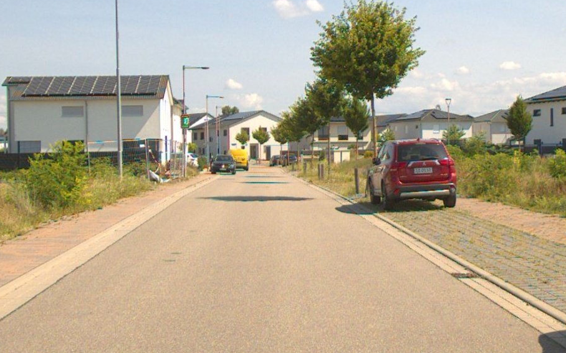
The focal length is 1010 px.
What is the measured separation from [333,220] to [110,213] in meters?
5.48

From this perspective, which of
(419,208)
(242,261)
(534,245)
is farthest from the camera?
(419,208)

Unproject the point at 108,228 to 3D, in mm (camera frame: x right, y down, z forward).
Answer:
(-3279, 930, 19063)

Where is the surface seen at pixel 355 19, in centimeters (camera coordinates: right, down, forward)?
(223, -460, 3076)

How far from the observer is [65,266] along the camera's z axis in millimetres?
13328

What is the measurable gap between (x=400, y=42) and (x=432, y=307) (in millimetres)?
21342

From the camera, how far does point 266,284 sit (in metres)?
11.7

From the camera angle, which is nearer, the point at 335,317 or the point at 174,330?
the point at 174,330

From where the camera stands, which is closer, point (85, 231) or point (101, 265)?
point (101, 265)

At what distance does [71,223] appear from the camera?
20.8 meters

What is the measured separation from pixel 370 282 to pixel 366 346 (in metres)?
3.72

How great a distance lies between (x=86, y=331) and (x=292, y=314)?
1.91 meters

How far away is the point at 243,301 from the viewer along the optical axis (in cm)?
1023

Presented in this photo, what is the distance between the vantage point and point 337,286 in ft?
37.4

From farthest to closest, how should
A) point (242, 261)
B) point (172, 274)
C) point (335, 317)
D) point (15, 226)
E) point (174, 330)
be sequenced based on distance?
point (15, 226) > point (242, 261) > point (172, 274) > point (335, 317) > point (174, 330)

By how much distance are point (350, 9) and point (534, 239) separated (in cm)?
1618

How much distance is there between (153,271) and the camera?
1272cm

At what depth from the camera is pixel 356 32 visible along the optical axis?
99.5 feet

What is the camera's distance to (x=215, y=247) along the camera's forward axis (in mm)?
15908

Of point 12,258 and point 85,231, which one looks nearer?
point 12,258

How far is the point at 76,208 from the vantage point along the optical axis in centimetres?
2342

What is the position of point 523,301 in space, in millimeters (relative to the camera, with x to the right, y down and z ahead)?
(2472, 1232, 10307)

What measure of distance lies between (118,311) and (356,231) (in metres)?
9.84
